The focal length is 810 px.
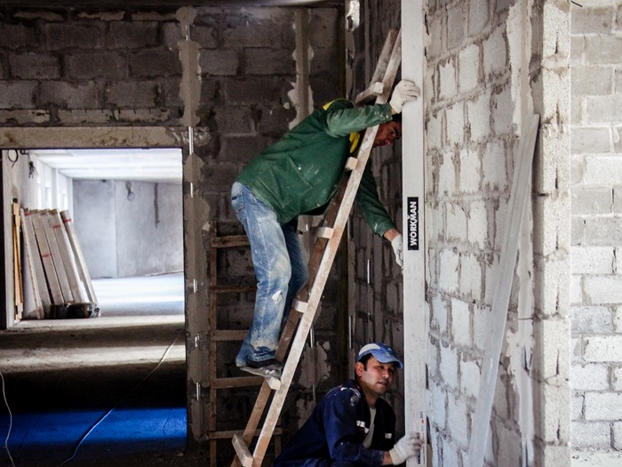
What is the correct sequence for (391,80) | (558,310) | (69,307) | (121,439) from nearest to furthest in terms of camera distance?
(558,310)
(391,80)
(121,439)
(69,307)

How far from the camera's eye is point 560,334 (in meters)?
2.55

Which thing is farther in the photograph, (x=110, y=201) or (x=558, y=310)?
(x=110, y=201)

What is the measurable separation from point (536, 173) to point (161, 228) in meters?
18.2

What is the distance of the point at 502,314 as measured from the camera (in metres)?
2.70

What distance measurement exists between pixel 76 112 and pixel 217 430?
2.22m

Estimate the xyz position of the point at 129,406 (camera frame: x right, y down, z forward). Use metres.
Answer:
(-1.46, 1.39, 6.47)

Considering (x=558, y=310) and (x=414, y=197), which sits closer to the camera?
(x=558, y=310)

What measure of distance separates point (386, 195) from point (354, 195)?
72cm

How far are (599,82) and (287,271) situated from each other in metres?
2.04

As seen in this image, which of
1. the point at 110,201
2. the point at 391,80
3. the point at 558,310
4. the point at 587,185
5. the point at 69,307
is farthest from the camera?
the point at 110,201

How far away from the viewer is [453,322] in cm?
329

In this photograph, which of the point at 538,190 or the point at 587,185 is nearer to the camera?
the point at 538,190

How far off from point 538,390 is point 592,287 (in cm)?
212

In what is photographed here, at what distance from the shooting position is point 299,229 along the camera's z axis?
5.21m

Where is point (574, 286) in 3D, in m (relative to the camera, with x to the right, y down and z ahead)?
(1.47, 0.30, 4.54)

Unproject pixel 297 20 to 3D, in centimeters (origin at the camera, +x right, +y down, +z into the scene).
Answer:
(-9, -138, 524)

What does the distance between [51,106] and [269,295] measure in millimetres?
2219

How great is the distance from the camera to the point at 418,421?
3529 millimetres

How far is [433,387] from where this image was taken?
3518 millimetres

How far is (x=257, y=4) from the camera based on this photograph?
5.17 meters

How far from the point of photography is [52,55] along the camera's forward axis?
510 cm

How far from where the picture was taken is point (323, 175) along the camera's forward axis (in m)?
3.80
